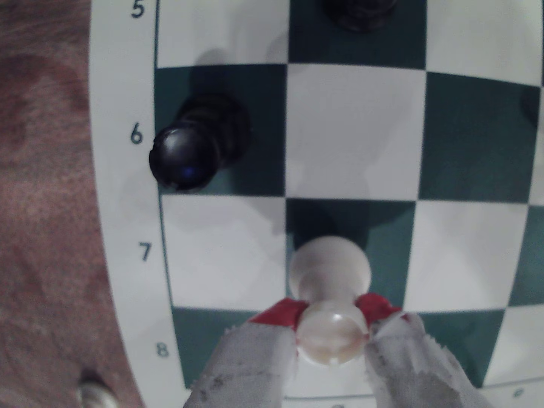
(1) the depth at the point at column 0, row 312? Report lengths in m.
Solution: The depth is 0.153 m.
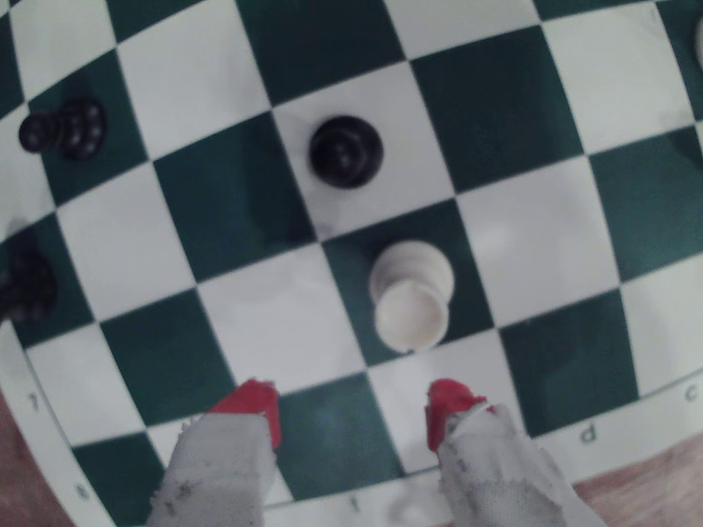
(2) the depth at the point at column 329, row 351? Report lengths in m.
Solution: The depth is 0.162 m.
